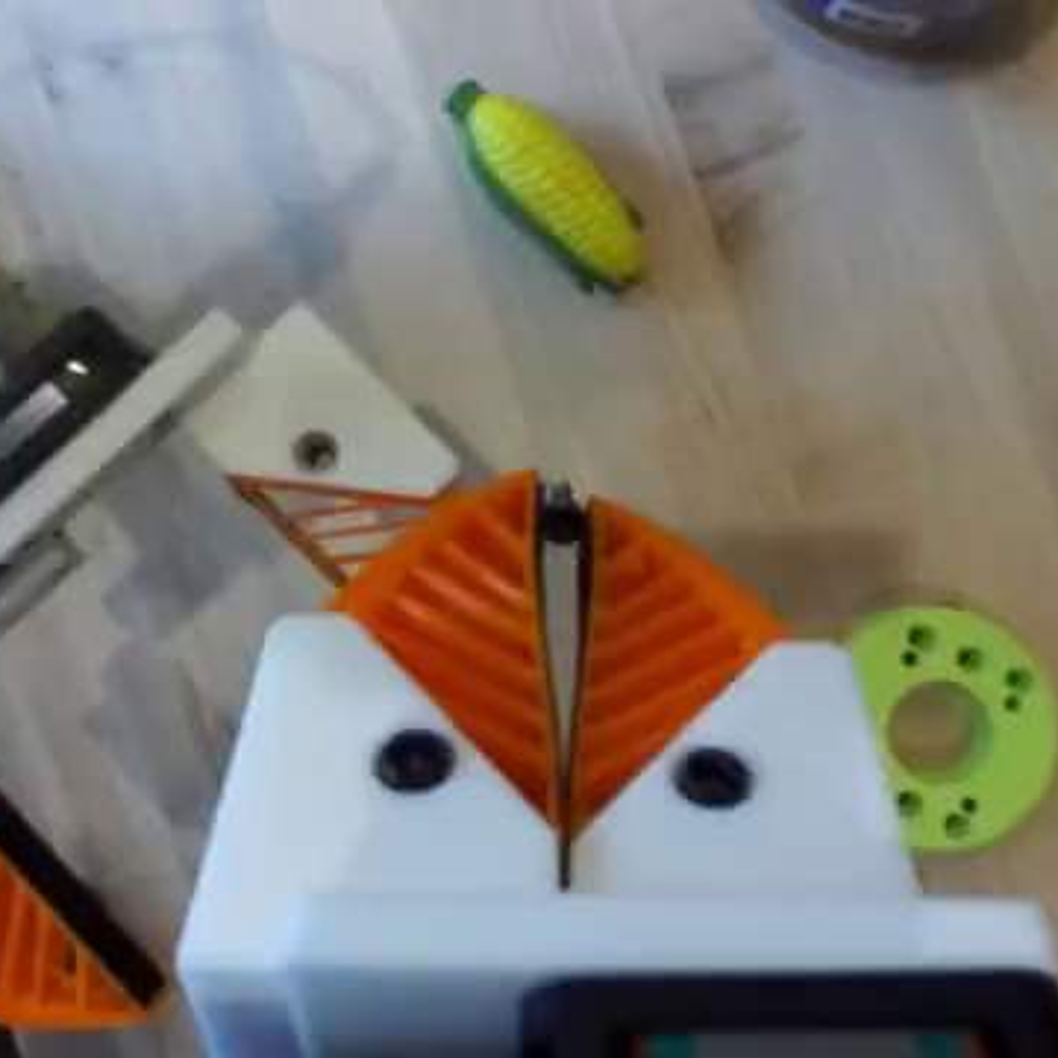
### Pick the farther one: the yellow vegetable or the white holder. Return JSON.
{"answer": "yellow vegetable"}

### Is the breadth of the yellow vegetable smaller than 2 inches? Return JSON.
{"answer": true}

